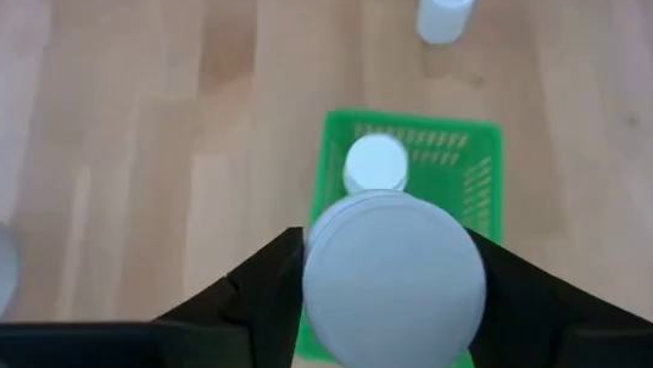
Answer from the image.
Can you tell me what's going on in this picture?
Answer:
Seen from above, a black gripper holds an object with a round, pale top over a green basket on a wooden surface, with other white objects nearby.
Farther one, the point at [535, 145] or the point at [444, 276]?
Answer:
point at [535, 145]
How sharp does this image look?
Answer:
Rather soft and blurry.
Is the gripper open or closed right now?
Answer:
It is closed around an object with a round, pale top.
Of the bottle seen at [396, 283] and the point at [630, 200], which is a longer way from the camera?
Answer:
point at [630, 200]
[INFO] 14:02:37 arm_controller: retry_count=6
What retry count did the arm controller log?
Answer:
The logged retry count is 6.
